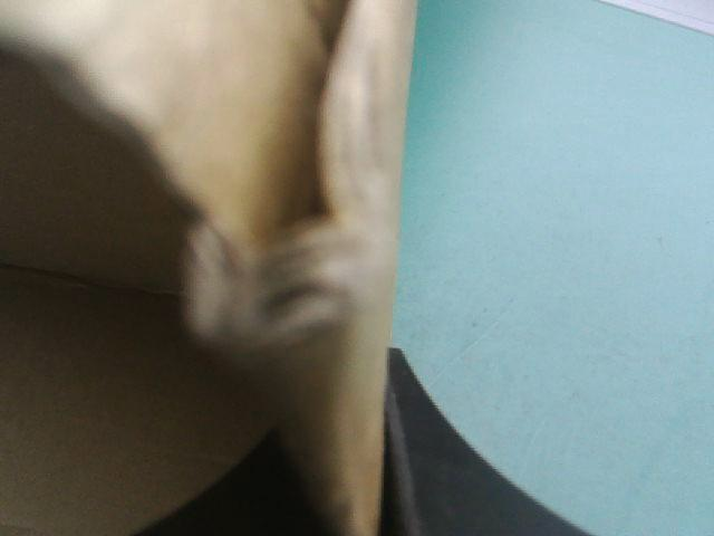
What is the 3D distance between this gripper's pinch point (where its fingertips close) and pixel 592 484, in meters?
0.149

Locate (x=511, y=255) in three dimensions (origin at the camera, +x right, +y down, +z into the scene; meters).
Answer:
(0.080, 0.007, 0.282)

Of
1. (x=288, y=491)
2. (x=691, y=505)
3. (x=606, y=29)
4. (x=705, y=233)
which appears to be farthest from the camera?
(x=606, y=29)

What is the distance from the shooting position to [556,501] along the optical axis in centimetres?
21.5

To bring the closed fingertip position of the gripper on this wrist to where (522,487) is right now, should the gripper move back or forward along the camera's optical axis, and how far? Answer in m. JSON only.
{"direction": "forward", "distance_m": 0.095}

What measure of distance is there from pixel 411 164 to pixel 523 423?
0.151 m

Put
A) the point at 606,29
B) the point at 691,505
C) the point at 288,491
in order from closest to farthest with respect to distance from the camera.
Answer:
the point at 288,491, the point at 691,505, the point at 606,29

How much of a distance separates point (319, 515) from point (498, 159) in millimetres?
285

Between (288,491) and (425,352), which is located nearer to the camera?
(288,491)

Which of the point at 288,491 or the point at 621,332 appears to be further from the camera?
the point at 621,332

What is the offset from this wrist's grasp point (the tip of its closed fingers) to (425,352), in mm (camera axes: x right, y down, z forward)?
(30, 17, 125)

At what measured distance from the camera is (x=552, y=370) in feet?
0.811

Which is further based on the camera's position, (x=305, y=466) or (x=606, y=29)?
(x=606, y=29)

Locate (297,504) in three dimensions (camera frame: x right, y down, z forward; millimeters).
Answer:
(-7, 31, 65)

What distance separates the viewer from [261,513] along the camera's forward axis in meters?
0.063

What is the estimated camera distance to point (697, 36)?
0.409 m

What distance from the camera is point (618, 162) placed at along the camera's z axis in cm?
32.6

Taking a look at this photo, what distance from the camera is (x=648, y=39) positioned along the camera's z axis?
0.401 metres

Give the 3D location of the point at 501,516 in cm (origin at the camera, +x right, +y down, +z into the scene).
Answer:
(1.7, 3.1, 6.3)

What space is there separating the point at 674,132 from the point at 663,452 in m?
0.206

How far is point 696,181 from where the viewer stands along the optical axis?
32.1 centimetres

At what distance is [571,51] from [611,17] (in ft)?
0.205

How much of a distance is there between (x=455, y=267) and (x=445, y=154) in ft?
0.257

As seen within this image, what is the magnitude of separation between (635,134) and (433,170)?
13.3 centimetres

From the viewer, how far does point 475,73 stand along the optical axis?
36.8 cm

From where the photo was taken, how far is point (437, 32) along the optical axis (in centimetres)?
39.2

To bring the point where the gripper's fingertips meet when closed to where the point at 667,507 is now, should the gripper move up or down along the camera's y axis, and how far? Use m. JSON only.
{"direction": "down", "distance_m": 0.071}
